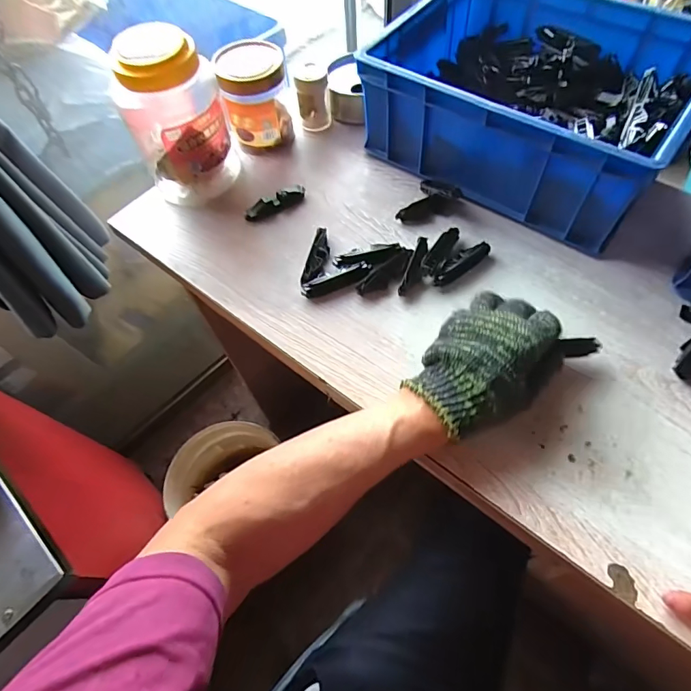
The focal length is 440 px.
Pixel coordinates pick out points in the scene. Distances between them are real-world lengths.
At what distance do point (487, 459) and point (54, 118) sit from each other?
99.9cm

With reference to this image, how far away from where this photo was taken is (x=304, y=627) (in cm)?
93.3

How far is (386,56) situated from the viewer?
51.6 centimetres

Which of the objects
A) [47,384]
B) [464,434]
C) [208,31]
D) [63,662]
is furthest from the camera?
[47,384]

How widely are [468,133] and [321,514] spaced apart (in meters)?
0.418

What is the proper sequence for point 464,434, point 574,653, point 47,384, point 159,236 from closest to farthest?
point 464,434 → point 159,236 → point 574,653 → point 47,384

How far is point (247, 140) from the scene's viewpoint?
1.927 feet

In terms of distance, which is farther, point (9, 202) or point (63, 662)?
point (9, 202)

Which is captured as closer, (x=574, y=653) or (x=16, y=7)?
(x=16, y=7)

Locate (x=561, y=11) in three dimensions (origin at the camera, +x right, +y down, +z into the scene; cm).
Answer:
(27.1, -41.9, 54.6)

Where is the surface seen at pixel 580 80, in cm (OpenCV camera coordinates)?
(29.2, -33.0, 54.1)

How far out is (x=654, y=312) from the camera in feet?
1.476

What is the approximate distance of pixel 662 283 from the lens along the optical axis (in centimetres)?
46.4

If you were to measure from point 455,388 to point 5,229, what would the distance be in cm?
50.7

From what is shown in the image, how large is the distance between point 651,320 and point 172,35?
573 mm

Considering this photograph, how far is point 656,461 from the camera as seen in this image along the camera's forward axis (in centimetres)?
37.8

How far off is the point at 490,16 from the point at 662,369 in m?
0.518

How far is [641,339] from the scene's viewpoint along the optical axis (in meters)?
0.438

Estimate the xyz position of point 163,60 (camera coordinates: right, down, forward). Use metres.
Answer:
(-0.188, -0.294, 0.455)

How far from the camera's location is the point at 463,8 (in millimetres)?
594

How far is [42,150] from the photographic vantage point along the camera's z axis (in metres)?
0.855

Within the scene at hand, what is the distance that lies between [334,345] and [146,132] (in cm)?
35.9

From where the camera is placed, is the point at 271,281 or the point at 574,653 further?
the point at 574,653
